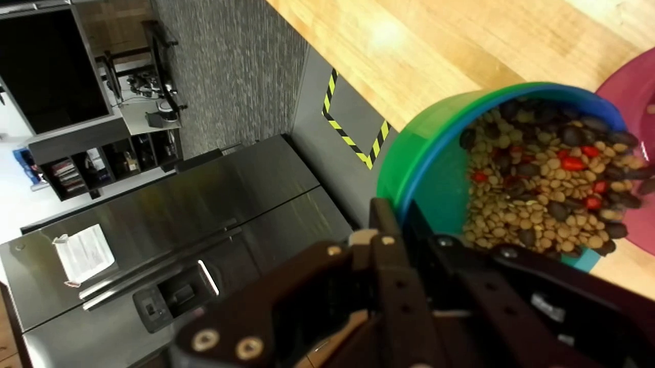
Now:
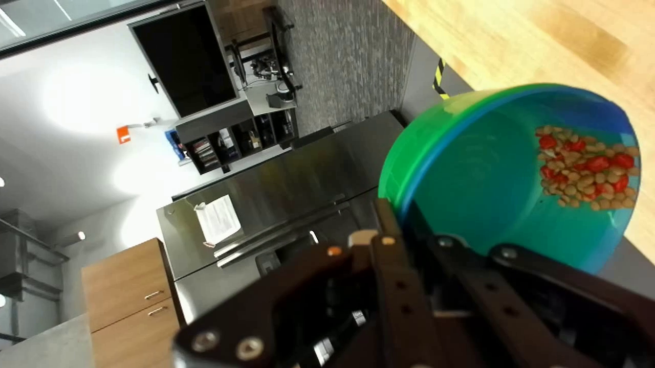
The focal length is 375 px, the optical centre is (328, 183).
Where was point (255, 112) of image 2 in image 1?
[132, 131]
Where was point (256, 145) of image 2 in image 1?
[133, 167]
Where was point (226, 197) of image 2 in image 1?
[95, 227]
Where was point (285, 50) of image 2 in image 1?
[168, 67]
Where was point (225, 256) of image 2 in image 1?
[94, 296]
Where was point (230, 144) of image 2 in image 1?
[101, 166]
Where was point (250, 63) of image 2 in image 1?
[127, 78]
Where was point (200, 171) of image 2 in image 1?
[61, 198]
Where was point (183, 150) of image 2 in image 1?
[38, 172]
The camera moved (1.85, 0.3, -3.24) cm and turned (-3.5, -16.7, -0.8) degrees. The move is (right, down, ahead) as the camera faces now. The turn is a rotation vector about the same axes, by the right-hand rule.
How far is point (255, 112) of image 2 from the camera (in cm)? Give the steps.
Match in image 1: (132, 131)
Lens distortion: small
Without the rotation = (132, 131) rotated by (3.5, 16.7, 0.8) degrees = (255, 112)
Parallax in x = 255 - 255 = 0 px, too small to triangulate
Depth ≈ 495.2 cm
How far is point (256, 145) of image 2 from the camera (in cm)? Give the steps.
Match in image 1: (133, 167)
Lens distortion: small
Without the rotation = (133, 167) rotated by (3.5, 16.7, 0.8) degrees = (256, 145)
Parallax in x = 256 - 256 = 0 px, too small to triangulate
Depth ≈ 545.3 cm
